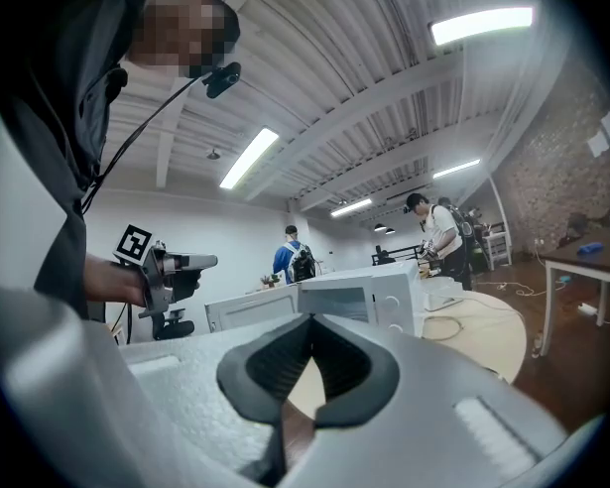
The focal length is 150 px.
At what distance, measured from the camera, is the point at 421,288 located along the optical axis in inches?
17.83

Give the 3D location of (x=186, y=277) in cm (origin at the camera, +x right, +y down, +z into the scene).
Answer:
(-23.1, 6.5, 24.8)

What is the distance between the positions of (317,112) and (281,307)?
218.8cm

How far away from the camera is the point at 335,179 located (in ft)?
10.56

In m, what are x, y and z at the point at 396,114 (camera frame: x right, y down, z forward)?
(1.302, -1.885, 1.532)

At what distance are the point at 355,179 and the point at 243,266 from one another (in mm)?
2905

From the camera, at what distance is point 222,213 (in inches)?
105.30

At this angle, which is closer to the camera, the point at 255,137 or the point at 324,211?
the point at 255,137

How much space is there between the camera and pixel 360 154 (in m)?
2.46

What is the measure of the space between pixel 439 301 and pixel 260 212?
133.46 inches

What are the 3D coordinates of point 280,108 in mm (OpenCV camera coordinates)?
(-315, -1629, 1426)

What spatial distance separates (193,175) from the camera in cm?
220.7

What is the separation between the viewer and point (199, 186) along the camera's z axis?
239.3cm

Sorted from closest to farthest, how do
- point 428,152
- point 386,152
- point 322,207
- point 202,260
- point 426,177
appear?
1. point 202,260
2. point 428,152
3. point 386,152
4. point 426,177
5. point 322,207

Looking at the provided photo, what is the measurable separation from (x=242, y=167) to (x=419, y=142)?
298.0 cm

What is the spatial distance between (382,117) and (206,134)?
8.042ft

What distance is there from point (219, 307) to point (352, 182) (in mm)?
3257

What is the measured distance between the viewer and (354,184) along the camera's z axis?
3020mm

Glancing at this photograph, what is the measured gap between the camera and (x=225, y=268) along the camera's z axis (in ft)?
8.29

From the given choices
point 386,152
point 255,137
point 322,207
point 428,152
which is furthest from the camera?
point 322,207

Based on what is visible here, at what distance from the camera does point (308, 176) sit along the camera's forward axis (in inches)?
119.26

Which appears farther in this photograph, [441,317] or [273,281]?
[273,281]

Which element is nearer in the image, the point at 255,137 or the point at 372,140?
the point at 255,137
